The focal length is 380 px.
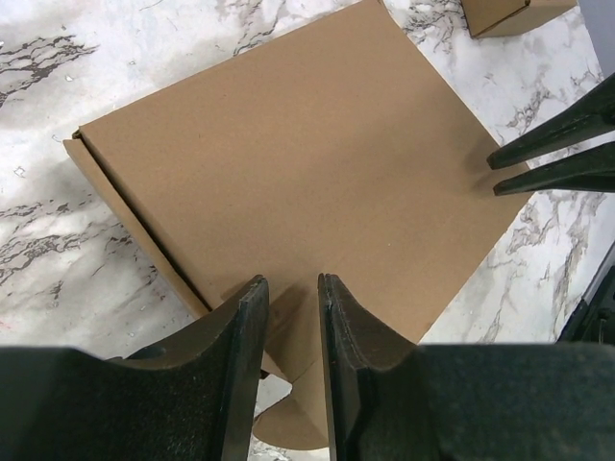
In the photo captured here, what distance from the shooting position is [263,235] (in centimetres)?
15.9

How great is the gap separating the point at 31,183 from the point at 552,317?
1.404 ft

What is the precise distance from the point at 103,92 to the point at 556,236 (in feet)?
1.373

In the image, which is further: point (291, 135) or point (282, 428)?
point (291, 135)

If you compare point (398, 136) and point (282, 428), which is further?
point (398, 136)

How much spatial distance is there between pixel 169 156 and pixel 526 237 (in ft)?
1.099

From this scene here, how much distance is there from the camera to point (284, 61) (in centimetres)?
19.1

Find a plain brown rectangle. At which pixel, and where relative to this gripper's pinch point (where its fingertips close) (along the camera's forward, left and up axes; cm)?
(288,163), offset (2.5, 0.3, 5.2)

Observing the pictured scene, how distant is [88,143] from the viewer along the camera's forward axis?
0.477ft

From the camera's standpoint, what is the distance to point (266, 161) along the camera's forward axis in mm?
170

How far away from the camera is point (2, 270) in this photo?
0.501ft

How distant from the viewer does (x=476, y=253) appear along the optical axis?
0.199 m

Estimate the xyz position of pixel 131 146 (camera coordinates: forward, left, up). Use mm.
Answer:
(149, 72, 36)

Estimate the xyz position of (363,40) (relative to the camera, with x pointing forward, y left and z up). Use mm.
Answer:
(217, -30, 113)

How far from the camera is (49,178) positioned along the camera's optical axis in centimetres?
16.4

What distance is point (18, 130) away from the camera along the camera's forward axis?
16.0 cm

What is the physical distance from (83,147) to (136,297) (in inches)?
2.83
